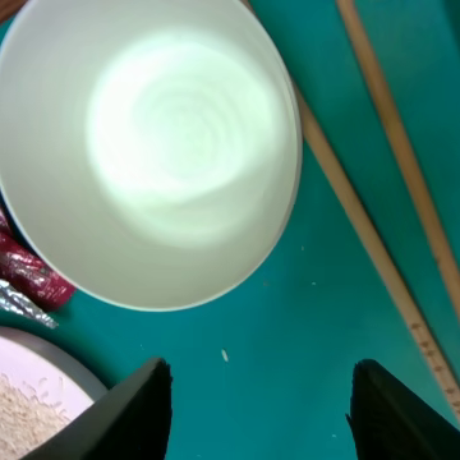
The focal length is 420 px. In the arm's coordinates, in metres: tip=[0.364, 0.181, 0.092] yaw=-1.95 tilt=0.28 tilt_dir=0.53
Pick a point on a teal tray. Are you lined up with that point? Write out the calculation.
Teal tray: at (307, 320)
Where the gripper would land: (310, 250)
Gap right in the picture ≈ 0.000 m
Gap up in the picture ≈ -0.035 m
Picture right, in the arm's axes = (cos(yaw), sin(yaw)) = (cos(-1.95), sin(-1.95)) = (-0.370, -0.929)
Picture up, in the arm's axes = (-sin(yaw), cos(yaw)) = (0.929, -0.370)
Move = gap right · picture right + gap up · picture up = 0.000 · (-0.370, -0.929) + (-0.035) · (0.929, -0.370) = (-0.033, 0.013) m
Target = tip + move = (0.364, 0.181) + (-0.033, 0.013) = (0.331, 0.194) m
Distance to move = √((-0.033)² + 0.013²) = 0.035 m
Lined up (within 0.02 m)? 0.035 ≥ 0.02, so no
